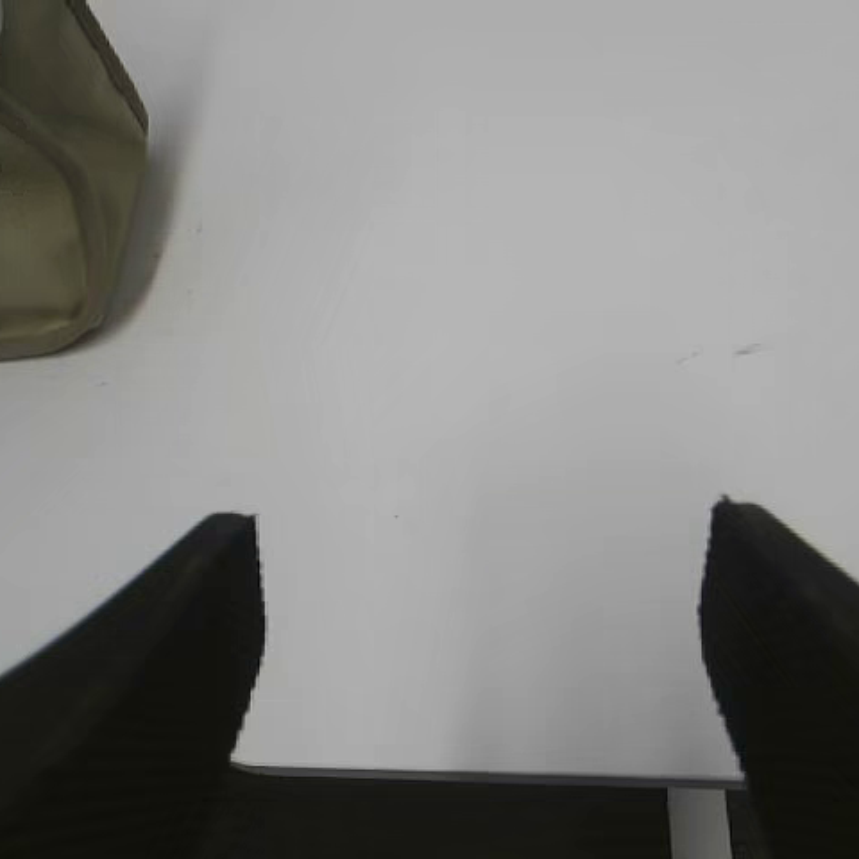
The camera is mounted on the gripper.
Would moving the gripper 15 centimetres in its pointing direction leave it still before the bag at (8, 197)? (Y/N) Y.
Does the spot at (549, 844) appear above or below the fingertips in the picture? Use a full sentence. In the picture, the spot at (549, 844) is below the fingertips.
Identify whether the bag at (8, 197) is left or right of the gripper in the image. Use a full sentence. With the gripper as reference, the bag at (8, 197) sits to the left.
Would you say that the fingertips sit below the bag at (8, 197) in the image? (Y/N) Y.
